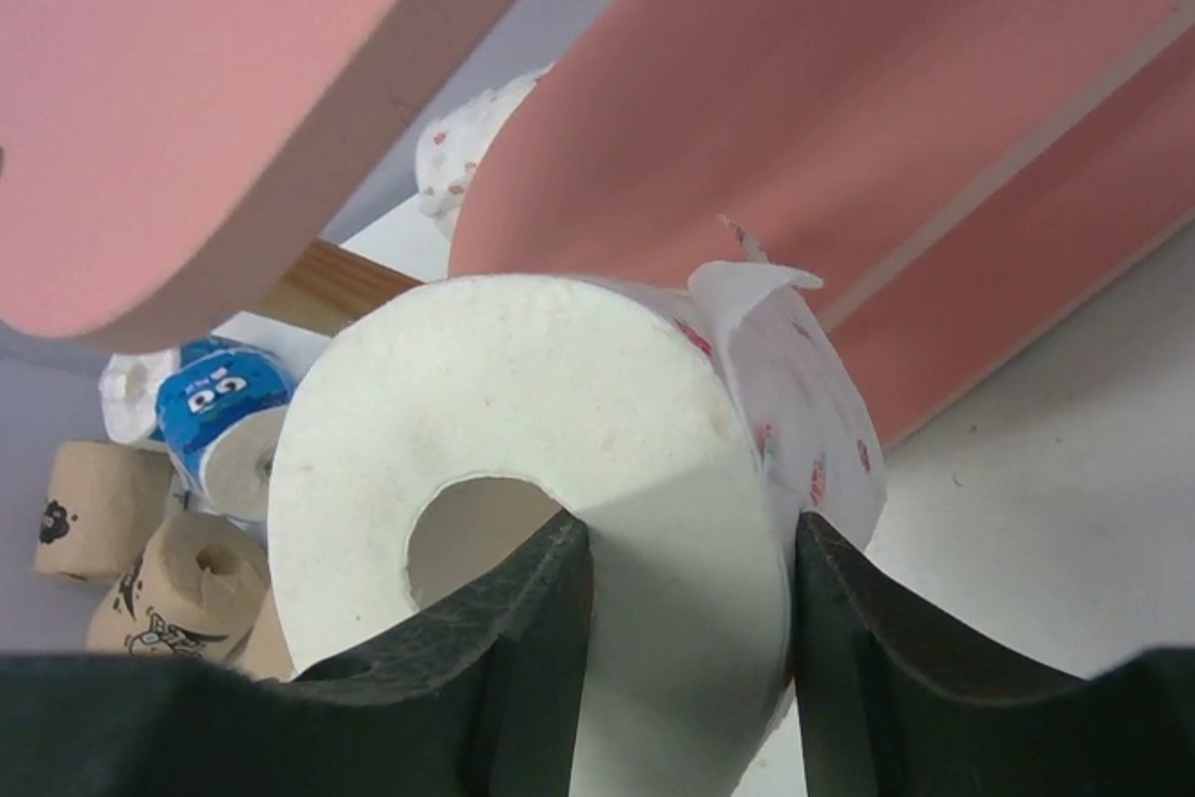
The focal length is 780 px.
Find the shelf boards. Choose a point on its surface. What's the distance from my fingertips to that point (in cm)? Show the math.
Where the fingertips would meet: at (688, 522), depth ≈ 14.9 cm
Shelf boards: at (881, 161), depth ≈ 25.5 cm
Ahead = object depth - fingertip depth = 25.5 - 14.9 = 10.6 cm
Right of the fingertips ≈ 6.2 cm
Down from the fingertips ≈ -10.6 cm
Distance = sqrt(ahead^2 + right^2 + down^2) = sqrt(10.6^2 + 6.2^2 + (-10.6)^2) = 16.2 cm
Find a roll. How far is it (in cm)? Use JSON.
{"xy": [543, 464], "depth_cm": 13.1}
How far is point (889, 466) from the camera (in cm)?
42.9
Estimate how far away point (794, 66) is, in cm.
27.7
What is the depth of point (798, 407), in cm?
14.7
